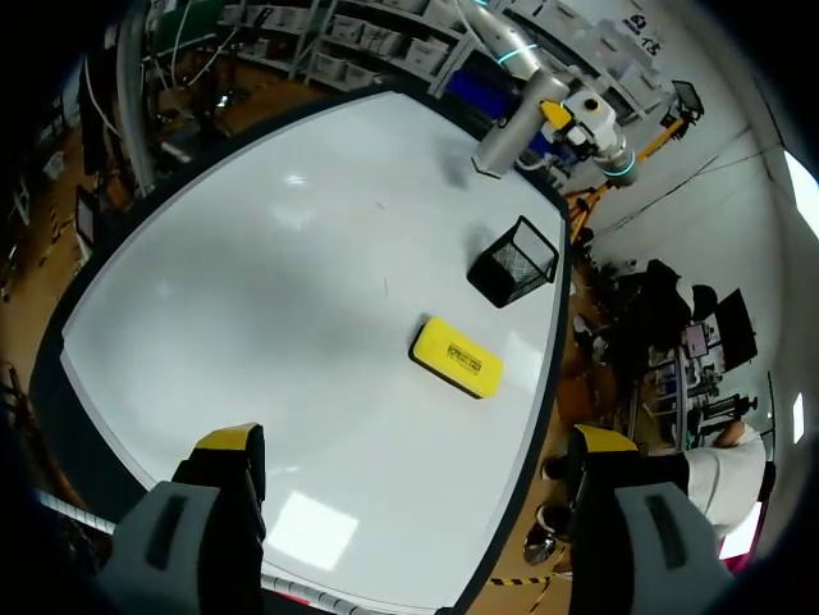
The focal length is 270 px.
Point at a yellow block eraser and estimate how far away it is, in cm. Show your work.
Pixel: (442, 349)
Opposite edges: (446, 380), (471, 341)
Size in pixels = √((471 - 446)² + (380 - 341)²) = 46 px
Actual size ≈ 5.2 cm
Distance from the camera = focal length × actual size / size in pixels = 270 × 5.2 / 46 = 30.5 cm
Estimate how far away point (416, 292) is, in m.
0.328
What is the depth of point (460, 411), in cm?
29.2
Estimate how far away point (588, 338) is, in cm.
169.1
